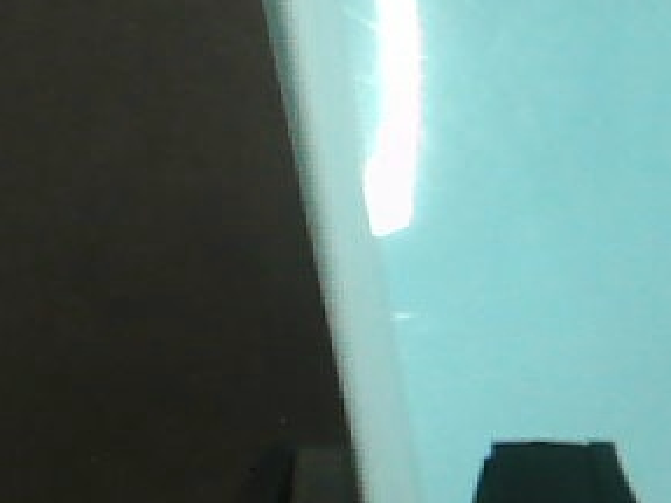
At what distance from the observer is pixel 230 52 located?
572 mm

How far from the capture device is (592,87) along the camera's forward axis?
0.204m

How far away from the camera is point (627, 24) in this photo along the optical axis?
20.5 centimetres

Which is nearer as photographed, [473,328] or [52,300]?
[473,328]

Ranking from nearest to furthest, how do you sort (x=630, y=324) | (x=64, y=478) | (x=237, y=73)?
(x=630, y=324) → (x=64, y=478) → (x=237, y=73)

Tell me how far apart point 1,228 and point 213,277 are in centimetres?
9.3

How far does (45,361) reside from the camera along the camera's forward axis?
48.6 cm

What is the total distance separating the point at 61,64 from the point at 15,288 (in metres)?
0.119

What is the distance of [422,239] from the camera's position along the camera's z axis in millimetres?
204

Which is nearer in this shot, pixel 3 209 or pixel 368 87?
pixel 368 87

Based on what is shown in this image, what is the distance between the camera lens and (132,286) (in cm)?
50.8

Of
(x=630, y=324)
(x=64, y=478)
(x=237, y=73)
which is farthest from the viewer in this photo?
(x=237, y=73)

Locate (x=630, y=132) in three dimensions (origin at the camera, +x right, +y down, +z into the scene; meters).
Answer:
(0.053, -0.021, 0.204)

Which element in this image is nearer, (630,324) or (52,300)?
(630,324)

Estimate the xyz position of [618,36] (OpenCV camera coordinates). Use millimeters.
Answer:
(52, -39, 205)

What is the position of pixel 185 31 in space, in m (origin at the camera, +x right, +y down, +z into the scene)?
(-0.074, -0.110, 0.575)

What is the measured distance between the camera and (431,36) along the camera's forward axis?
0.204 m

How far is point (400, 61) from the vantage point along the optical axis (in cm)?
20.4

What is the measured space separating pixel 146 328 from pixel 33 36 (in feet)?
0.537

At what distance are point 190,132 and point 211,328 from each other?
0.101 meters

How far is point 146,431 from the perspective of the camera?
1.568 ft

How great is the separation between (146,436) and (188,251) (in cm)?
8.5
